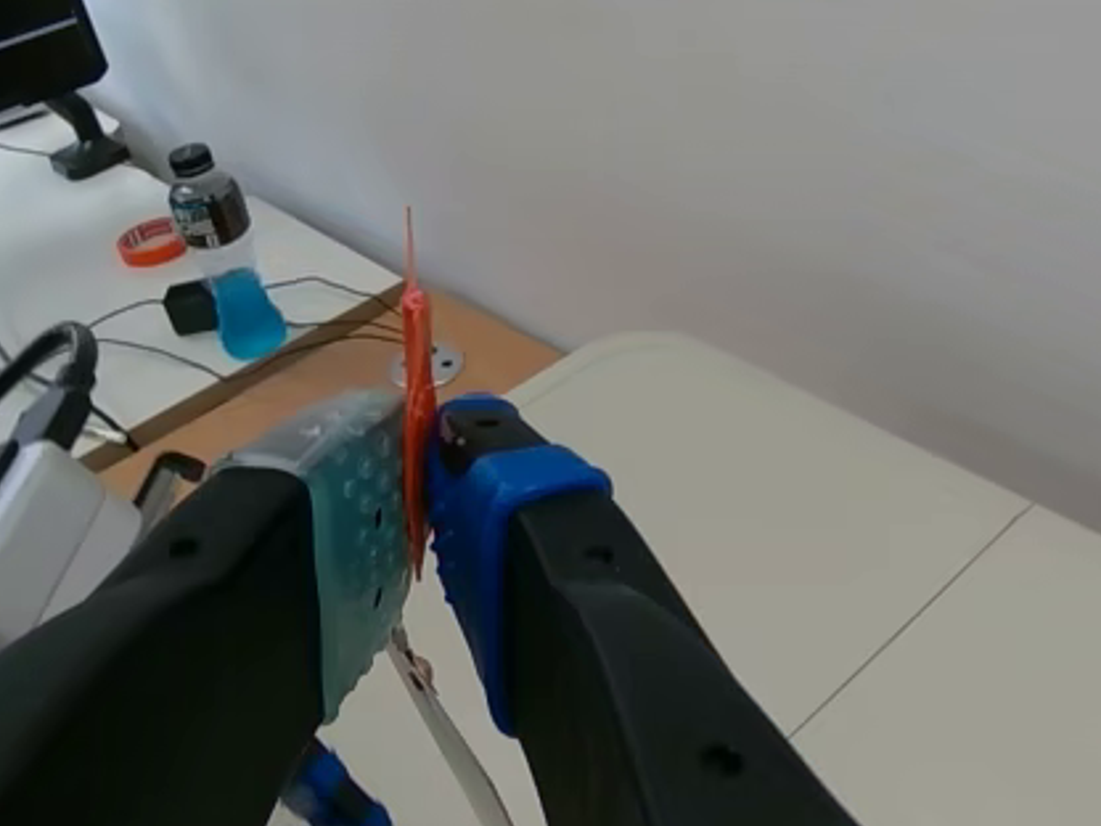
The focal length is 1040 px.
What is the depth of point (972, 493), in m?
0.507
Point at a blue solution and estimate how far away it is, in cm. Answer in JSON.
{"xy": [252, 324], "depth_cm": 107.8}
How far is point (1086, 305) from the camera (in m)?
0.571
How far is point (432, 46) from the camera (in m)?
0.934
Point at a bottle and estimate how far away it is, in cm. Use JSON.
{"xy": [210, 215], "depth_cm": 98.3}
